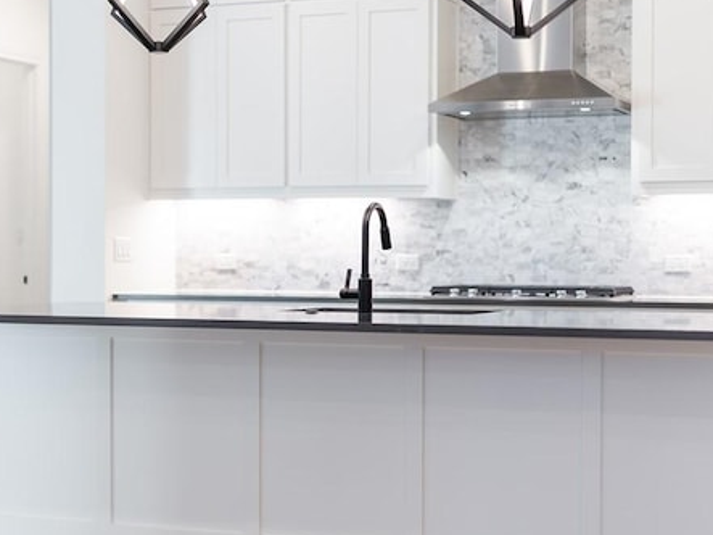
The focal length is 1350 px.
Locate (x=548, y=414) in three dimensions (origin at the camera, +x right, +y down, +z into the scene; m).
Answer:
(0.60, 0.46, 4.19)

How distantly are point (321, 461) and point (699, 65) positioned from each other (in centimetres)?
289

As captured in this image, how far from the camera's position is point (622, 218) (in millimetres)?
6735

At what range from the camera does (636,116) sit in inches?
248

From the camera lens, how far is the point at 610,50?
6.71 metres

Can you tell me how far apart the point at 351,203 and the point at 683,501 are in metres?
3.54

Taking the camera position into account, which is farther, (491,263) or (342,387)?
(491,263)

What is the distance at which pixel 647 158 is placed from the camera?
6.29 meters

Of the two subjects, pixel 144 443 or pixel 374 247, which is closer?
pixel 144 443

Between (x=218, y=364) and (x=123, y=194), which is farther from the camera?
(x=123, y=194)

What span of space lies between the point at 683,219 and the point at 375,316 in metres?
2.81

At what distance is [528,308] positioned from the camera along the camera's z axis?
6133 mm

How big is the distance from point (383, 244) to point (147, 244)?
117 inches

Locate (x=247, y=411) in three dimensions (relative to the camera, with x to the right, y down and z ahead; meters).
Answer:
(-0.37, 0.49, 4.58)

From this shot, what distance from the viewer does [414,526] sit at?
14.3 feet

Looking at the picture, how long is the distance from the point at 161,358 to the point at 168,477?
41 cm

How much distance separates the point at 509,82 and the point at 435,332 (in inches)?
115

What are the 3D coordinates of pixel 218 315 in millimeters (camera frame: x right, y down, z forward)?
(-464, 159, 4525)

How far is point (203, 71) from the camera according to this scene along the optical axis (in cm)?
719

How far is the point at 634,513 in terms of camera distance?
4093mm

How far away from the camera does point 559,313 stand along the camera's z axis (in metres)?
4.43
